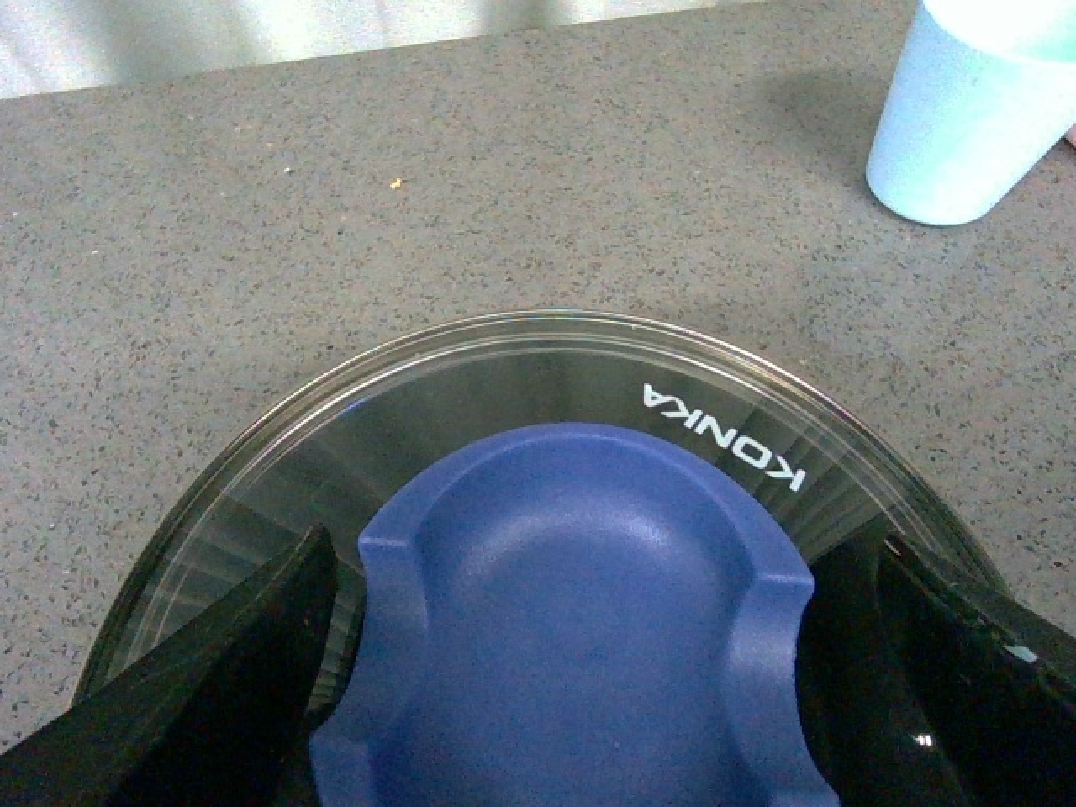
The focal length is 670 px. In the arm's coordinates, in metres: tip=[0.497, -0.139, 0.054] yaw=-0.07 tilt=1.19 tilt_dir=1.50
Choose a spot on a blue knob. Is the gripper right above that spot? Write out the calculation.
Blue knob: pixel (572, 673)
Going straight down, the gripper lands at: (595, 554)
Error right in the picture: about -0.005 m
Error up in the picture: about -0.020 m
Picture right, in the arm's axes = (cos(yaw), sin(yaw)) = (cos(-0.07), sin(-0.07)) = (0.998, -0.070)
Picture up, in the arm's axes = (-sin(yaw), cos(yaw)) = (0.070, 0.998)
Move = error right * picture right + error up * picture up = -0.005 * (0.998, -0.070) + (-0.020) * (0.070, 0.998) = (-0.006, -0.020) m
New position = tip + move = (0.497, -0.139) + (-0.006, -0.020) = (0.491, -0.159) m
Distance to move = sqrt((-0.006)^2 + (-0.020)^2) = 0.021 m
Lined up (within 0.02 m)? 0.021 >= 0.02, so no
